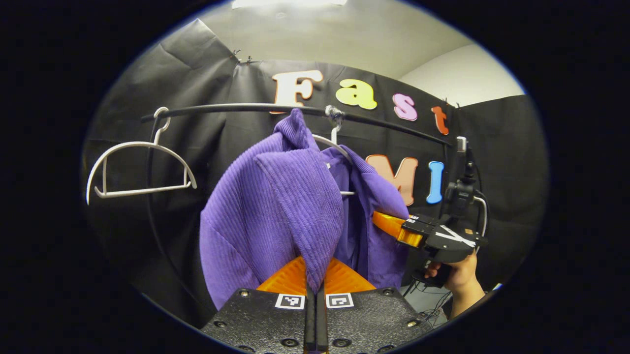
what depth is the purple ribbed-knit garment at [268, 206] at
Report lengths in cm.
Along the camera's viewing axis, the purple ribbed-knit garment at [268, 206] is 13.2 cm out.
Which is nearer to us in this shot, the surface at [360, 70] or the curved black rail at [236, 107]?
For the surface at [360, 70] versus the curved black rail at [236, 107], closer to the camera is the curved black rail at [236, 107].
distance from camera to the surface at [263, 138]? Report lengths in cm.
The camera depth at the surface at [263, 138] is 64.2 cm.
From the camera's point of view, is the surface at [316, 263] more than 20 cm away? Answer yes or no.
no
How far back from the lens is the surface at [286, 79]? Report lengths in cm.
Seen from the camera, the surface at [286, 79] lies at a depth of 65.3 cm.
depth from camera for the surface at [418, 183]
Report lengths in cm.
Relative to the camera, the surface at [418, 183] sits at a depth of 71.6 cm.
